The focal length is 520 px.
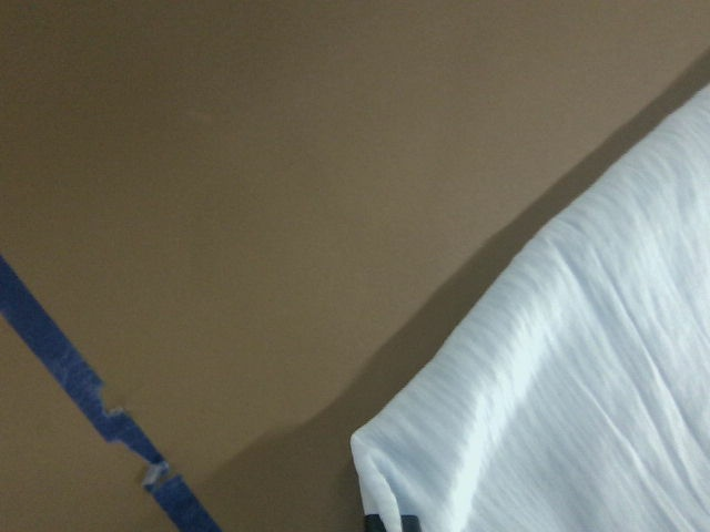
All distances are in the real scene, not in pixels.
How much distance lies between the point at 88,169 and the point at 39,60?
35 millimetres

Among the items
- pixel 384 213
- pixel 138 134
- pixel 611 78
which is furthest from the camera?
pixel 611 78

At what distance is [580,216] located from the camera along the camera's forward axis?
18.7 cm

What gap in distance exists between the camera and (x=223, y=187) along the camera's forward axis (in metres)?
0.169

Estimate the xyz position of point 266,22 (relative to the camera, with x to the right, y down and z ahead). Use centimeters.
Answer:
(-3.0, -8.2, 17.2)

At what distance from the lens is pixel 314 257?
177 mm

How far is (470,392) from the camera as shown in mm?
173

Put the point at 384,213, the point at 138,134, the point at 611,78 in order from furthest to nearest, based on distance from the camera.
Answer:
the point at 611,78
the point at 384,213
the point at 138,134

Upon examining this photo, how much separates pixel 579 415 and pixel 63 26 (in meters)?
0.216

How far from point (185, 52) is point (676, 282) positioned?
197 mm

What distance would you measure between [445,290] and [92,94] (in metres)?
0.133

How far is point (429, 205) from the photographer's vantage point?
187mm

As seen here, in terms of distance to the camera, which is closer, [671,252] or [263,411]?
[263,411]

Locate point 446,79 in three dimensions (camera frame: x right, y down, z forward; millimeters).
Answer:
(33, -69, 188)

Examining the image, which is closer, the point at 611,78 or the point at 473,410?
the point at 473,410

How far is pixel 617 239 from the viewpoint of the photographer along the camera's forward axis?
0.187 metres

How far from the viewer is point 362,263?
18.1cm

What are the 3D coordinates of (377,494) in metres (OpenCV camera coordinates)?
(0.007, 0.070, 0.161)

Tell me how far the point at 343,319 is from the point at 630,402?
11.5cm

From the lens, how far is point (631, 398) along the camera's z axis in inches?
7.70

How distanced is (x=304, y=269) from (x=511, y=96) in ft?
0.336

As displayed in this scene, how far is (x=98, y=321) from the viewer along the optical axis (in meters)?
0.160
